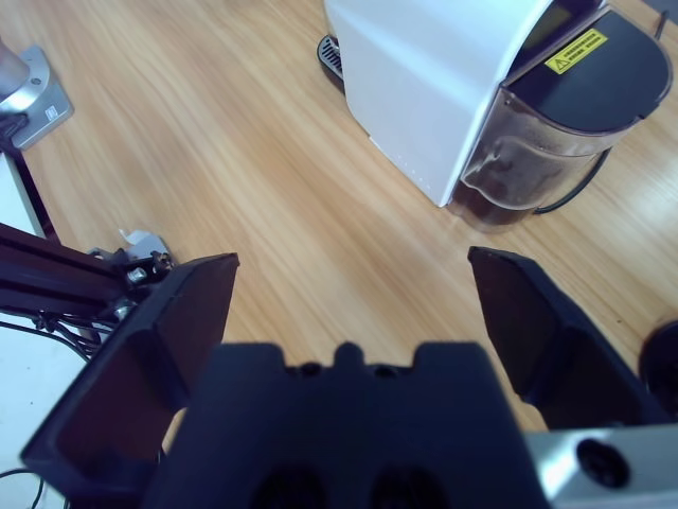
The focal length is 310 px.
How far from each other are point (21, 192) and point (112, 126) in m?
0.160

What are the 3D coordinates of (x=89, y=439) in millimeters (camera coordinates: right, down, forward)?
(-48, 32, 57)

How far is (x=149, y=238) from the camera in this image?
372 millimetres

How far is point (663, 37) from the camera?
15.08 inches

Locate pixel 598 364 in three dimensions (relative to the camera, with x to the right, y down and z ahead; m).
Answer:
(0.055, 0.021, 0.068)

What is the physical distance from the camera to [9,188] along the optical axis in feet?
1.404

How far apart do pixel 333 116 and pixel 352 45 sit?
118 mm

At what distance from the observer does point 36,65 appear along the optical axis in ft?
1.476

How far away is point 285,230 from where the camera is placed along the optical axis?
0.368 meters

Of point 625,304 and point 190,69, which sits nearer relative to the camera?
point 625,304

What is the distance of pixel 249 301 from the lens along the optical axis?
0.350 meters

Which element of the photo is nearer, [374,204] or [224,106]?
[374,204]

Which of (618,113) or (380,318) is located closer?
(618,113)

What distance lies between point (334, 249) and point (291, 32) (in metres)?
0.336

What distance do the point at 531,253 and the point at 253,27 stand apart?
1.612 feet

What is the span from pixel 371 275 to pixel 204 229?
0.681 feet

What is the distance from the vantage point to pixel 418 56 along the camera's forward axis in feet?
0.744

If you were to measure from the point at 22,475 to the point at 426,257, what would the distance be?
506 millimetres

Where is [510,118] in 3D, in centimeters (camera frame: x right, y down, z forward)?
(10.4, -9.7, 20.1)

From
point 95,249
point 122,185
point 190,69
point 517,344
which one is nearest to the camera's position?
point 517,344

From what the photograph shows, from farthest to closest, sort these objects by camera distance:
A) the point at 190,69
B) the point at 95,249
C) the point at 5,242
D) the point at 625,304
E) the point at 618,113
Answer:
the point at 190,69
the point at 95,249
the point at 625,304
the point at 5,242
the point at 618,113

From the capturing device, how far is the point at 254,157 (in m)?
0.398

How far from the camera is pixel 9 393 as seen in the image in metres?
0.350
